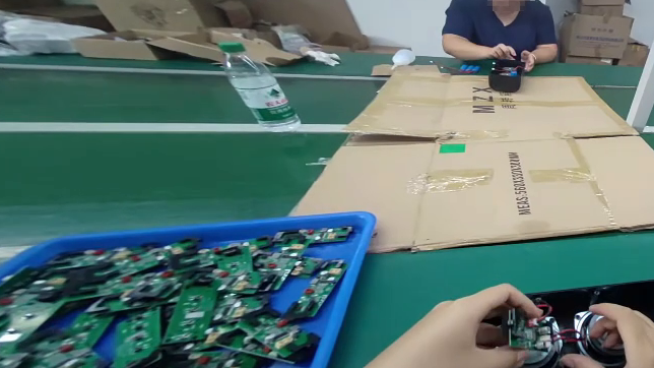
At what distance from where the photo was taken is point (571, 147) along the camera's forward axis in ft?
1.873

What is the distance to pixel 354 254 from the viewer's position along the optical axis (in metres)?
0.498

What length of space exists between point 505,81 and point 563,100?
0.189m

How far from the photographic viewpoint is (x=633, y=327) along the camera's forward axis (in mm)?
197

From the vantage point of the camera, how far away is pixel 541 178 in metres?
0.522

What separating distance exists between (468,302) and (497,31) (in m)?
1.441

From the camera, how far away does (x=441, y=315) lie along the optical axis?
0.238m

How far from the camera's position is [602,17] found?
1998 millimetres

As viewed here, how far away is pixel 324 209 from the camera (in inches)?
24.88

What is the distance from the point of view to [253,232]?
2.004ft

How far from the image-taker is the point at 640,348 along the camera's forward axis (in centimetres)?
18.6

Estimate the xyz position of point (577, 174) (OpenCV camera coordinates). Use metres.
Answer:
(0.375, -0.003, 0.501)

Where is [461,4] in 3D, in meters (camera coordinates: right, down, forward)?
(0.371, -0.921, 1.207)

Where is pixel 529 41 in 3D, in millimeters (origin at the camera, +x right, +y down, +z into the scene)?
(666, -803, 1195)
